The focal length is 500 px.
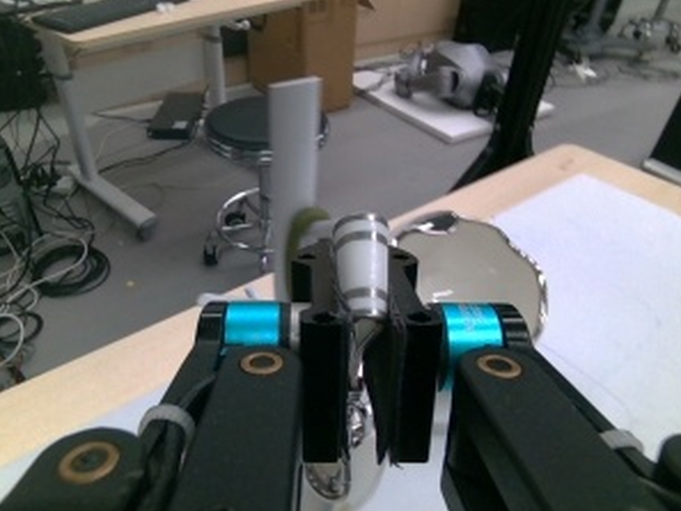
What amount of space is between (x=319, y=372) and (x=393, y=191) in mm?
1848

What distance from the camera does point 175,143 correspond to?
208.8 centimetres

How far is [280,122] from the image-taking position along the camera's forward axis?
20.8cm

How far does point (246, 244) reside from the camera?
153.2cm

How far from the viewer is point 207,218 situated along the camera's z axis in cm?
166.8

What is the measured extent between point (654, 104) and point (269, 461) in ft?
10.57

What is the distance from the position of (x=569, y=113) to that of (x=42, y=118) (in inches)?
100.11

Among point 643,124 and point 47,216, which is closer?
point 47,216

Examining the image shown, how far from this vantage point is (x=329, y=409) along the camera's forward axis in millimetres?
83

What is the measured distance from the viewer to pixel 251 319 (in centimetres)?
8.6

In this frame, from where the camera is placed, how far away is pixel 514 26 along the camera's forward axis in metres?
3.21

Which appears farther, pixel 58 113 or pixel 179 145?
pixel 58 113

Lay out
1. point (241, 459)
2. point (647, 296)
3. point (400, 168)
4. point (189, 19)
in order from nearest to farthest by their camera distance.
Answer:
1. point (241, 459)
2. point (647, 296)
3. point (189, 19)
4. point (400, 168)

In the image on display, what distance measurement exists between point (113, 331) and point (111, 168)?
2.951 feet

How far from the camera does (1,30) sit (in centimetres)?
203.6

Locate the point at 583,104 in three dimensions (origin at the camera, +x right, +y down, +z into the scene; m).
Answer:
(1.244, -0.779, 2.669)

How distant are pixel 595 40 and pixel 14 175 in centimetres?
342.4

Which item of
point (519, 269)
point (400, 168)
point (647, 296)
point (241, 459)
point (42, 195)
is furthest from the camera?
point (400, 168)

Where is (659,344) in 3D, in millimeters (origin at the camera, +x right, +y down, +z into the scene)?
(280, 79, 460)

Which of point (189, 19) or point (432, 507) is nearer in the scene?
point (432, 507)

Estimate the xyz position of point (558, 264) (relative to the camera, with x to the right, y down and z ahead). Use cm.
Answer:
(22.8, 1.0, 54.3)

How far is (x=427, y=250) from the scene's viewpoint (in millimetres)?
406

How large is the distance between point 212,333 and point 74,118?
69.52 inches
